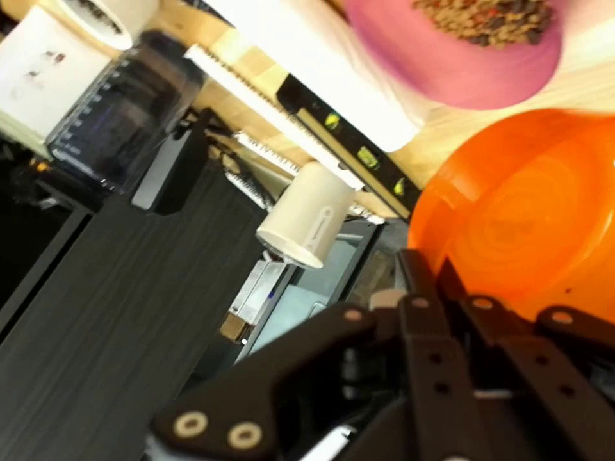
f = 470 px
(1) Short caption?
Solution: Gripper over a cluttered wooden tabletop
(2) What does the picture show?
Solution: A black robotic gripper is near an orange bowl on a light wooden surface, with a pink bowl of small multicoloured pieces, a spirit level and a cream-coloured cup-like object nearby.
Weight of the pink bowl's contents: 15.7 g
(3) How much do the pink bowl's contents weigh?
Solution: 15.7 g
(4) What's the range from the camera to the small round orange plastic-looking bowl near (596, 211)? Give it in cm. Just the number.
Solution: 19.2
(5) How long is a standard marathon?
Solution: A standard marathon is about 42.2 kilometres long.
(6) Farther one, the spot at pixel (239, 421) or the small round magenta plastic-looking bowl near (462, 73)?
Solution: small round magenta plastic-looking bowl near (462, 73)
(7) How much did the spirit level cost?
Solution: I can't tell its price from the photo.
